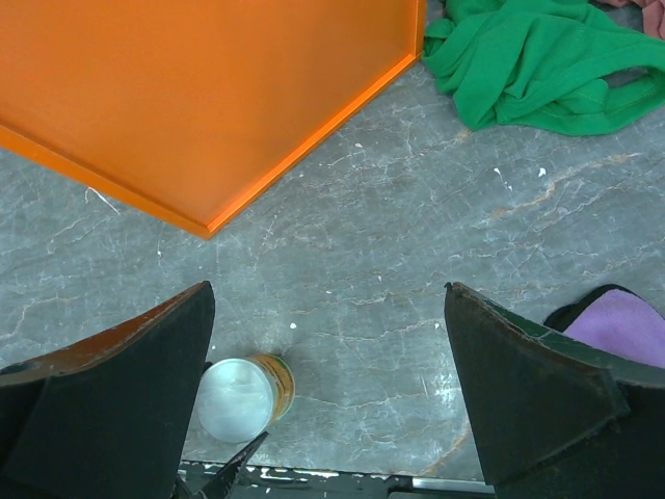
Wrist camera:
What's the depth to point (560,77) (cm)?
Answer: 40.7
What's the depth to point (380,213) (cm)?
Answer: 46.6
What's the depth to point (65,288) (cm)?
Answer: 51.6
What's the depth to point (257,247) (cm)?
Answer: 48.3
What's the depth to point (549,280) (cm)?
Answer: 42.2
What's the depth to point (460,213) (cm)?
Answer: 45.0
